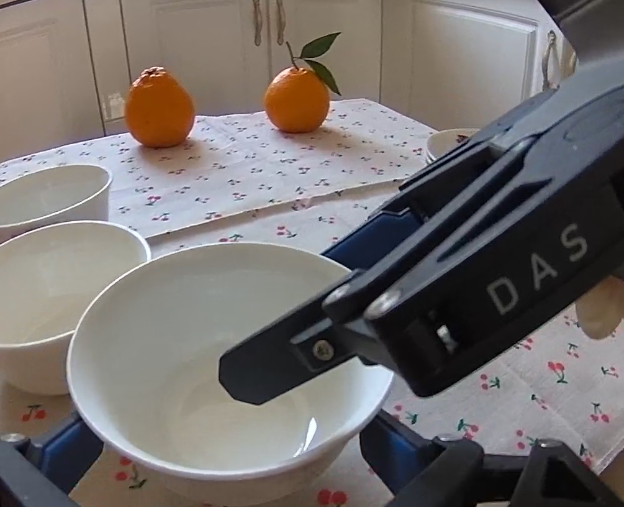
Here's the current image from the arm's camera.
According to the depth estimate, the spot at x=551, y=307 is 7.2 cm from the camera.
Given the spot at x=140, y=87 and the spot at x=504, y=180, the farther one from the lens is the spot at x=140, y=87.
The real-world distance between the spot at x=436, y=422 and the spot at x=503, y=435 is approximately 3.5 cm.
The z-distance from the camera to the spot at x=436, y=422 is 20.4 cm.
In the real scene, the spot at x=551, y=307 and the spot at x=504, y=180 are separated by 3.8 cm, point to point.
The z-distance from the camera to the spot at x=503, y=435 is 19.5 cm.
